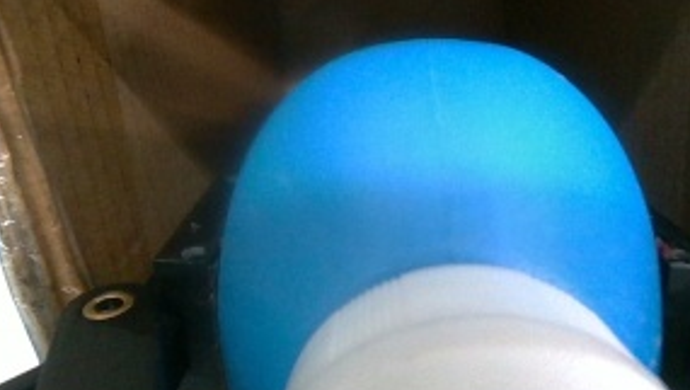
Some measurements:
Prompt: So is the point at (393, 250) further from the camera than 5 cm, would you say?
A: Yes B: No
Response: A

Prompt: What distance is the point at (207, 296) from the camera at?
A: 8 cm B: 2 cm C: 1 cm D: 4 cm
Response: A

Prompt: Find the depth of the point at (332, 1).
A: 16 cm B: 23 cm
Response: B

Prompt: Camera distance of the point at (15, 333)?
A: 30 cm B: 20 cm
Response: A

